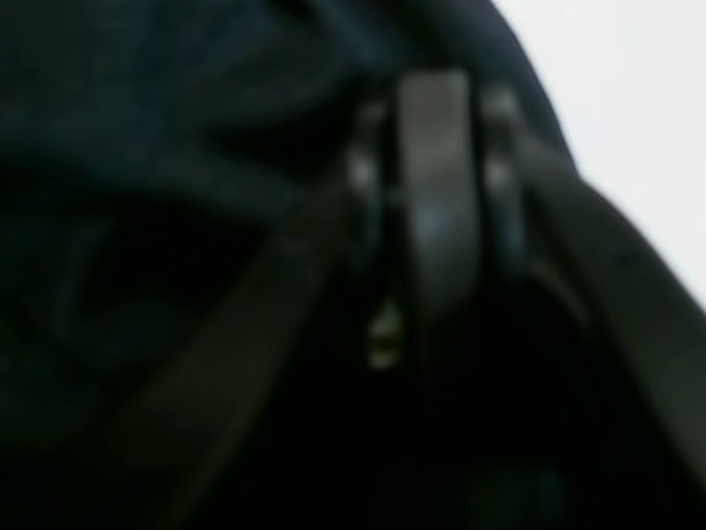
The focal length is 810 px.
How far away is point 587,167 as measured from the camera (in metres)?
0.11

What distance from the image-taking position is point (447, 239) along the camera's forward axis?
0.10m

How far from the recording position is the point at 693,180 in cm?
10.8

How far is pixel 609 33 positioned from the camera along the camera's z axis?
11.2 cm

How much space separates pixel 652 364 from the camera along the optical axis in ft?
0.22
